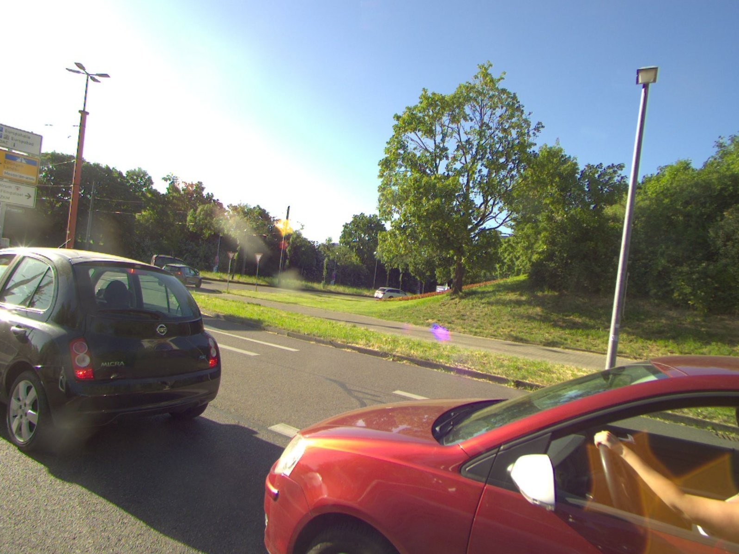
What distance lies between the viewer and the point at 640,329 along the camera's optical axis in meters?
17.0

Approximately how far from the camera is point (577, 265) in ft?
67.9

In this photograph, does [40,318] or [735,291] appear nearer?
[40,318]

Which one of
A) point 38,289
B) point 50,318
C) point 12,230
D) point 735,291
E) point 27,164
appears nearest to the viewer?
point 50,318

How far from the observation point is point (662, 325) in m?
16.9

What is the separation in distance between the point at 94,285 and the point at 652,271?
20711 mm

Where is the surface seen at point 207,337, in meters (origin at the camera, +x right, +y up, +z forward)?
(-1.57, -0.57, 4.31)

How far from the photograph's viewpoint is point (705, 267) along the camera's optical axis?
17874 millimetres

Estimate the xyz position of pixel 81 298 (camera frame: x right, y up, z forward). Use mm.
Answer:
(-2263, -162, 3442)

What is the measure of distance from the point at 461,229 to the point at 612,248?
658 cm

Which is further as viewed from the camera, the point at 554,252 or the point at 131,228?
the point at 131,228

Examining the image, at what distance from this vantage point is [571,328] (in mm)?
17625

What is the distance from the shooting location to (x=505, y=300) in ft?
71.7

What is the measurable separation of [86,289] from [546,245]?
22.8 meters

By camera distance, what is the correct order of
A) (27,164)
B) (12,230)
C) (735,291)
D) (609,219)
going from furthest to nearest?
(12,230) > (609,219) > (27,164) > (735,291)

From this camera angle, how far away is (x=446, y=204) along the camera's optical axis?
67.2ft

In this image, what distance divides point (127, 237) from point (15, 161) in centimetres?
5274

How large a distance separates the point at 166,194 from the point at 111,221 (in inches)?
500

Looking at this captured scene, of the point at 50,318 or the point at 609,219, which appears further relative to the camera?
the point at 609,219

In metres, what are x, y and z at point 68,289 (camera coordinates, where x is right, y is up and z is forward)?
(-2.34, -0.09, 3.41)

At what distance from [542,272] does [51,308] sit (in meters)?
21.8

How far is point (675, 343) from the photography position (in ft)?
51.1

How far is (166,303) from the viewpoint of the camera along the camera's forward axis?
3985 mm
